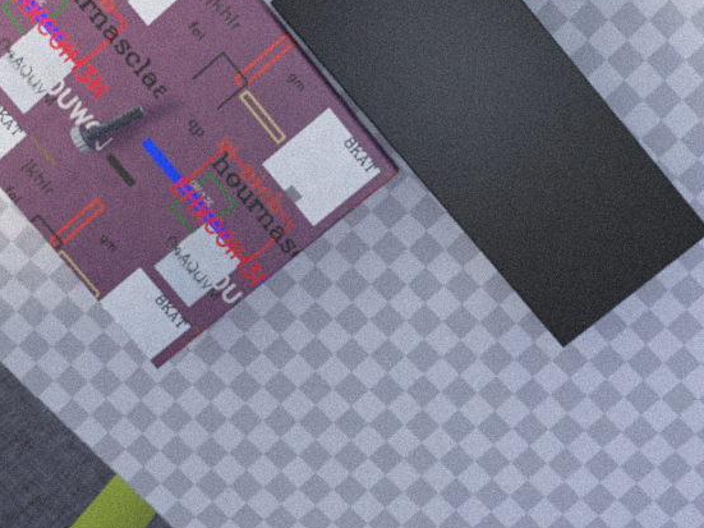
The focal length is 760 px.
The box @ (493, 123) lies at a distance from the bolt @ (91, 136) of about 6.5 inches.
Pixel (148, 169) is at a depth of 12.5 inches.
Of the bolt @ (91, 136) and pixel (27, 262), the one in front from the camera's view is the bolt @ (91, 136).
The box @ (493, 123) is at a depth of 12.6 inches.
